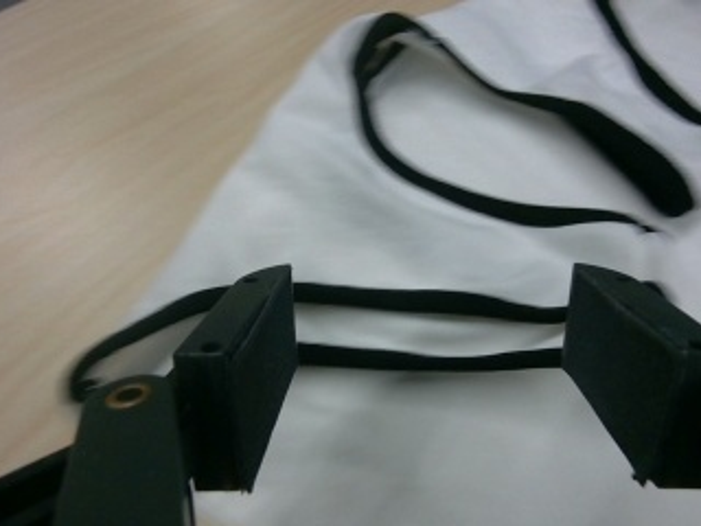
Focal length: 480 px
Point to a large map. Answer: No large map in this image.
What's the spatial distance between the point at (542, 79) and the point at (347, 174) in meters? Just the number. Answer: 0.108
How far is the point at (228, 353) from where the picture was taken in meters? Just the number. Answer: 0.069
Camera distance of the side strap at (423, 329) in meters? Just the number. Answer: 0.155
